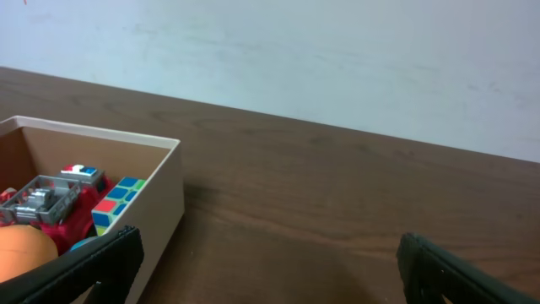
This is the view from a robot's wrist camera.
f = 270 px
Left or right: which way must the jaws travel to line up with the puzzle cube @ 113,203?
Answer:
For the puzzle cube @ 113,203, it's left.
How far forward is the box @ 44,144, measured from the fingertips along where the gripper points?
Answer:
Around 20.1 centimeters to go.
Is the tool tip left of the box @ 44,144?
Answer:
No
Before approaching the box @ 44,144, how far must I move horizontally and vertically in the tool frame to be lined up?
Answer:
The alignment correction needed for the box @ 44,144 in the end effector's frame is 24.8 centimeters left and 4.7 centimeters down.
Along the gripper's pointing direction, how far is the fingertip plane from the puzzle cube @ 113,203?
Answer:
14.1 centimeters ahead.
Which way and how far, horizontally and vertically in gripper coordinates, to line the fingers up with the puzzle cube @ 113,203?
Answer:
Move the gripper 14.7 centimeters left and 8.2 centimeters down.
